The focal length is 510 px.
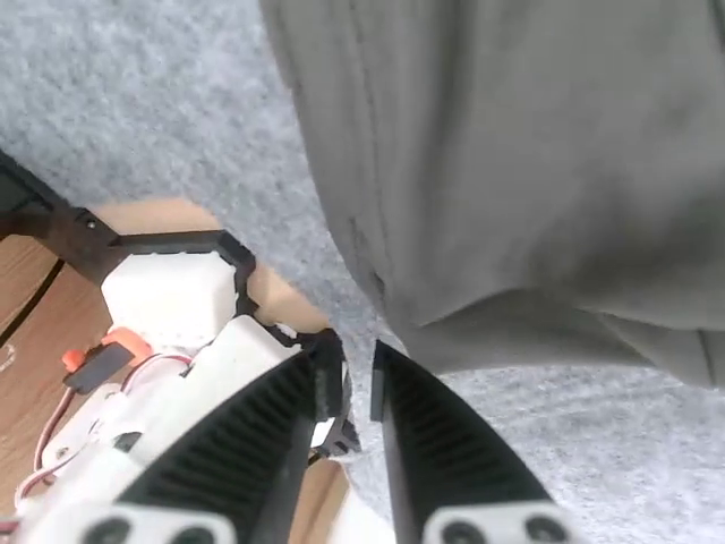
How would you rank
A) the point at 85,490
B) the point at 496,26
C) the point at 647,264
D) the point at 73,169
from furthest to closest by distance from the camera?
the point at 73,169 → the point at 85,490 → the point at 647,264 → the point at 496,26

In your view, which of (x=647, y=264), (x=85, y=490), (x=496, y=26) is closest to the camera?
(x=496, y=26)

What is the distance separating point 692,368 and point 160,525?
13.1cm

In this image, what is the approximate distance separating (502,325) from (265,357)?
8.6 cm

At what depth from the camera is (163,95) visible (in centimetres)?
14.3

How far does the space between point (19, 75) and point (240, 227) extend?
0.08m

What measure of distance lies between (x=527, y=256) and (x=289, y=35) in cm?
7.9

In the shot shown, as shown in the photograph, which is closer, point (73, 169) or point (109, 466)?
point (109, 466)

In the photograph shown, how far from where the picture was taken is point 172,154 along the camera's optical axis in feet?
0.51

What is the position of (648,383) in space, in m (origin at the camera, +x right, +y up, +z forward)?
(0.078, -0.031, 0.145)

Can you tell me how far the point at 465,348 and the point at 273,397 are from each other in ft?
0.24

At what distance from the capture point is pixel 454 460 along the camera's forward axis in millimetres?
90

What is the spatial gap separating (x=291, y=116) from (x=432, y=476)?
92mm

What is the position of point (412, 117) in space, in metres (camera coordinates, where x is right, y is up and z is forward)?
(0.009, 0.036, 0.118)

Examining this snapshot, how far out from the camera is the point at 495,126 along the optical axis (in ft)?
0.37

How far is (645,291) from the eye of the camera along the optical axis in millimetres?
125

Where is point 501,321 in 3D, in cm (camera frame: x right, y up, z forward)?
(3.7, -1.4, 15.0)

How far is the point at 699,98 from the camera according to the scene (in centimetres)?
9.4

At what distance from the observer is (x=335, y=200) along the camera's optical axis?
144 millimetres

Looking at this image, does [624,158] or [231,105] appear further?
[231,105]

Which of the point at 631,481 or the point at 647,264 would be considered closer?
the point at 647,264

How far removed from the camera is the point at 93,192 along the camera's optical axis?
0.608ft

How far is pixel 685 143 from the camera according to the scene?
10.0 cm
